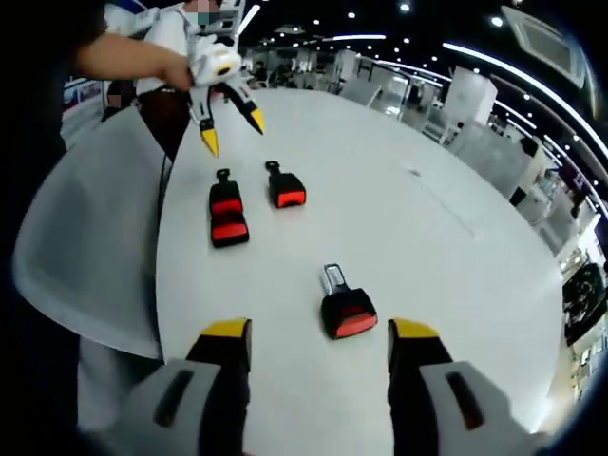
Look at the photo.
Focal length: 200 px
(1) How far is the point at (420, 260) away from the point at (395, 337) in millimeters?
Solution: Best guess: 232 millimeters.
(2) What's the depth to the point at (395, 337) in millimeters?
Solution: It's roughly 86 millimeters from the lens.
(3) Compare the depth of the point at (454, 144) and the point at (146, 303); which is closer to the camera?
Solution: the point at (146, 303)
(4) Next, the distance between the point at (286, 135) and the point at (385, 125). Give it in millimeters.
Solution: It comes to 610 millimeters.
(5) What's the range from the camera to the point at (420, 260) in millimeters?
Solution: Close to 279 millimeters.
